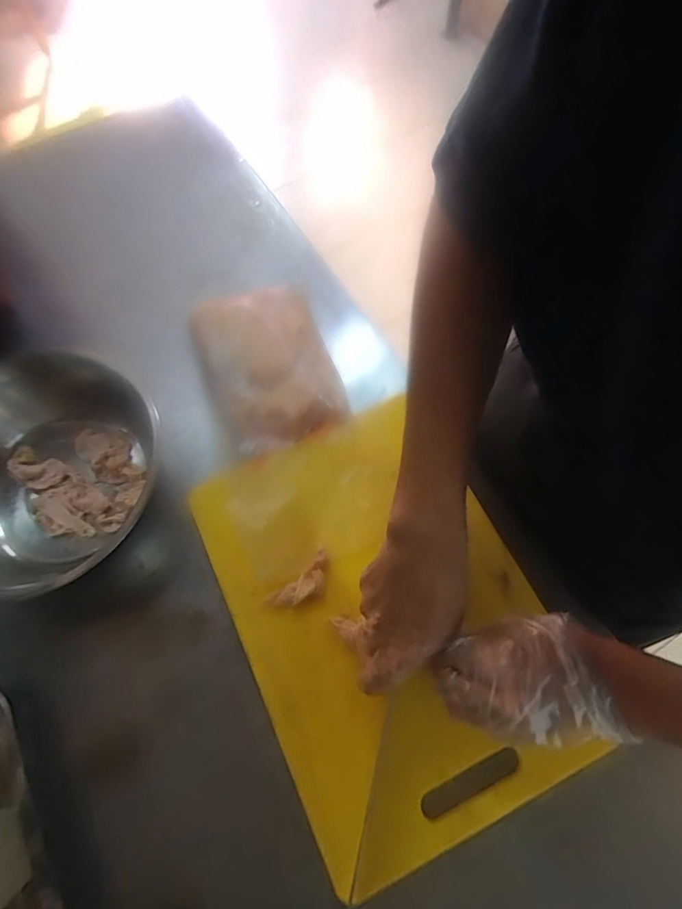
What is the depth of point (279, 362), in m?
0.449
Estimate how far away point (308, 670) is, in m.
0.378
